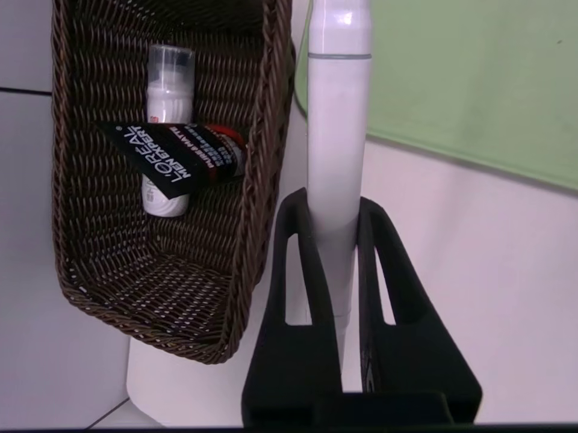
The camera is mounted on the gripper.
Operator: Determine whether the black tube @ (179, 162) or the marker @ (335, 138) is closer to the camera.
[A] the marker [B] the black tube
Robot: [A]
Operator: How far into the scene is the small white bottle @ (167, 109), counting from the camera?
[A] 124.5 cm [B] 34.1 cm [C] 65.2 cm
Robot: [B]
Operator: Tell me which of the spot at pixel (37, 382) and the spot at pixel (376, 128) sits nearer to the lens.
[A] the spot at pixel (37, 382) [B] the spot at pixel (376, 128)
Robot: [B]
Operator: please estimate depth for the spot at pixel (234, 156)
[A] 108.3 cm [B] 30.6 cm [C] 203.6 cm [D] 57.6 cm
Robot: [B]
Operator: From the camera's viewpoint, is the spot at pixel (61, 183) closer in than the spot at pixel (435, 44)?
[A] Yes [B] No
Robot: [B]
